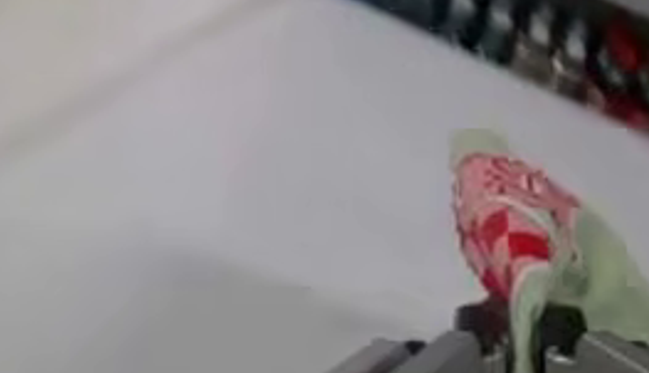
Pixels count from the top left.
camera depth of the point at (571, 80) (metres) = 1.321
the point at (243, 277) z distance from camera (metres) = 0.344
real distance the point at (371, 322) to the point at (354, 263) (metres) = 0.036
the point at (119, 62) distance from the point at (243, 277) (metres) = 0.163
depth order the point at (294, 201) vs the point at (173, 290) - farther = point at (294, 201)
